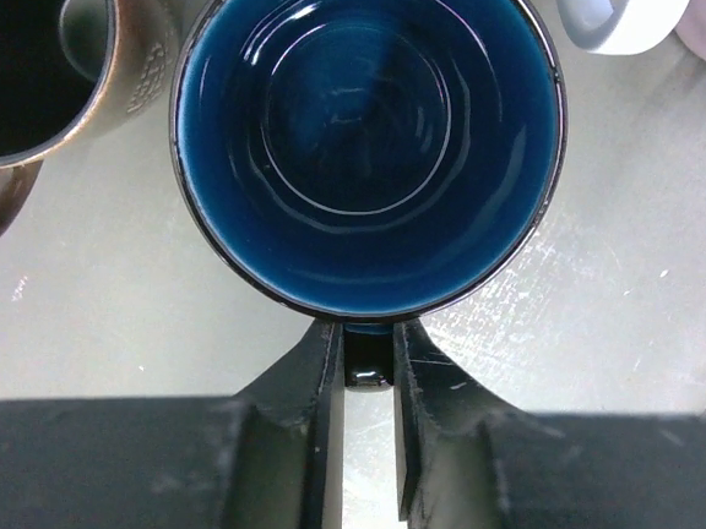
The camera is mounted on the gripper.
- camera range to the spot at [624, 299]: 22 cm.
- camera range to the spot at [278, 339]: 22 cm.
- camera range to the spot at [416, 10]: 12 cm.
